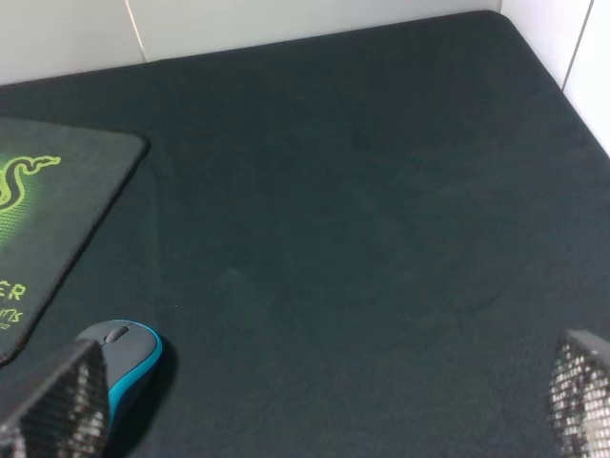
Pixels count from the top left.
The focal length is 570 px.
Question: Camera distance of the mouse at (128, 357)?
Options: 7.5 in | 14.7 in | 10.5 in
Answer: 14.7 in

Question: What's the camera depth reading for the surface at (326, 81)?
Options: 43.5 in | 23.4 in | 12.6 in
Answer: 23.4 in

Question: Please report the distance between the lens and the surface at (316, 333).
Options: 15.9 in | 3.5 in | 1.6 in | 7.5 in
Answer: 15.9 in

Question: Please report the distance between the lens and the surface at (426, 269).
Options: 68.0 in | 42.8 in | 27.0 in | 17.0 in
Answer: 17.0 in

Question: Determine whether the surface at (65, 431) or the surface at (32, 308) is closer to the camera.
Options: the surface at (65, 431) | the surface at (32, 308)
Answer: the surface at (65, 431)

